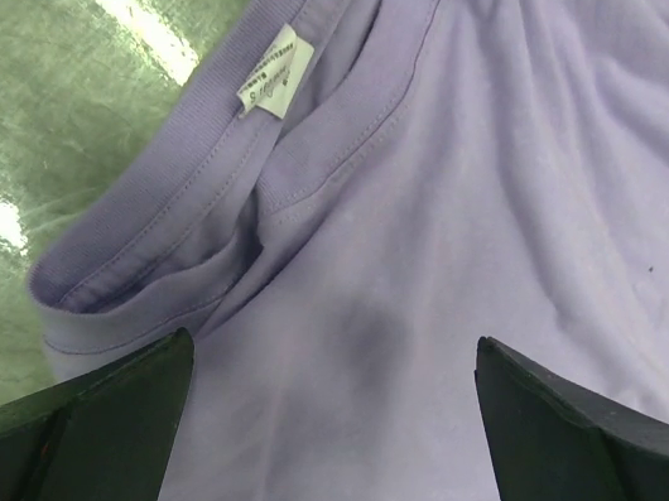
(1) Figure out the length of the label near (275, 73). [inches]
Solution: In real life, the label near (275, 73) is about 1 in long.
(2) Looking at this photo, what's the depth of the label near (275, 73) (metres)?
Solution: Seen from the camera, the label near (275, 73) lies at a depth of 0.16 m.
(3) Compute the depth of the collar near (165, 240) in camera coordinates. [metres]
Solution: Seen from the camera, the collar near (165, 240) lies at a depth of 0.16 m.
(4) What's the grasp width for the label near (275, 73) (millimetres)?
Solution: To grasp the label near (275, 73), the gripper must open about 15 mm.
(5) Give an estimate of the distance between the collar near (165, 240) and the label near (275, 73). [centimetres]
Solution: The label near (275, 73) lies at a distance from the collar near (165, 240) of about 6 cm.
